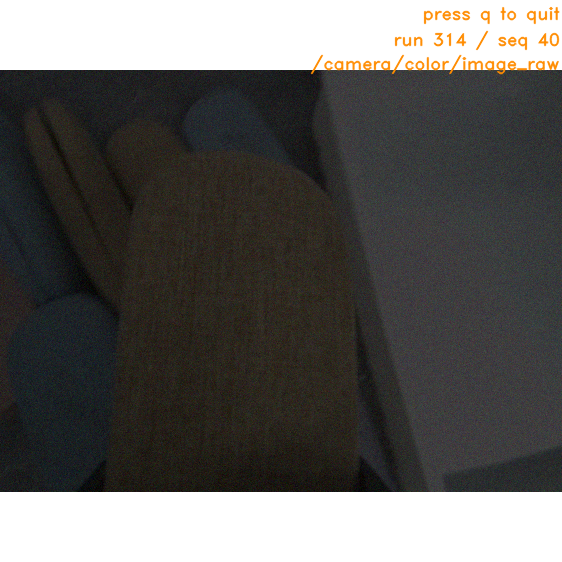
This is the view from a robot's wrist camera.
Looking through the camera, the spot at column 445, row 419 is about 28.1cm away.
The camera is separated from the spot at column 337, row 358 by 8.6cm.
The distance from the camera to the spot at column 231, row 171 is 8.3cm.
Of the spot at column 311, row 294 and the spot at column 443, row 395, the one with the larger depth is the spot at column 443, row 395.
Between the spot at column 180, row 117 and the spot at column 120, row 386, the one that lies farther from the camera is the spot at column 180, row 117.
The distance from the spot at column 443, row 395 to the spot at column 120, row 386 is 27.3cm.
